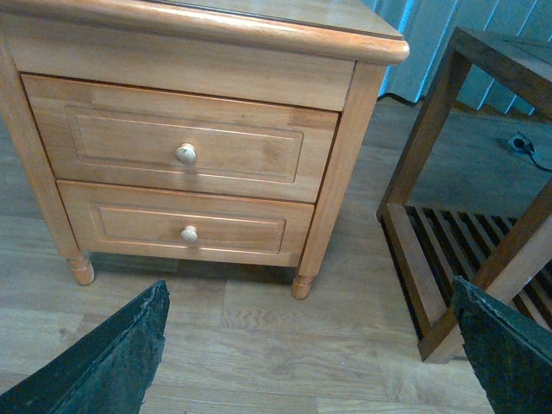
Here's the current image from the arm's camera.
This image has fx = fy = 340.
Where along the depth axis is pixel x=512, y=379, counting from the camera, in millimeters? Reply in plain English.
Along the camera's viewing axis, pixel x=512, y=379 is 75 mm out.
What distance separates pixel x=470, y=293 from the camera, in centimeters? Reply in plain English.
The range from the camera to pixel x=470, y=293 is 8.9 cm.
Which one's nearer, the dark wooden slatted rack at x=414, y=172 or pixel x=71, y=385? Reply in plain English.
Weighing the dark wooden slatted rack at x=414, y=172 against pixel x=71, y=385 for camera distance, the nearer is pixel x=71, y=385.
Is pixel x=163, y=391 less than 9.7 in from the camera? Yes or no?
no
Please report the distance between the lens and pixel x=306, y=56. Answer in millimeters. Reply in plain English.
Pixel x=306, y=56 appears at a camera distance of 370 mm.
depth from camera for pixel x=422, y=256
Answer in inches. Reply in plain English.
Pixel x=422, y=256 is at a depth of 29.6 in.
